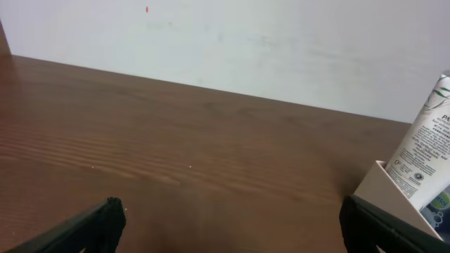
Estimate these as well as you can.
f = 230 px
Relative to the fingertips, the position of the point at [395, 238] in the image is lower.
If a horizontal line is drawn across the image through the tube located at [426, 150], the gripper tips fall below it.
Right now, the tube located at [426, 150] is 24.6 cm from the gripper tips.
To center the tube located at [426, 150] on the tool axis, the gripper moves 20.5 cm to the right and 5.1 cm down.
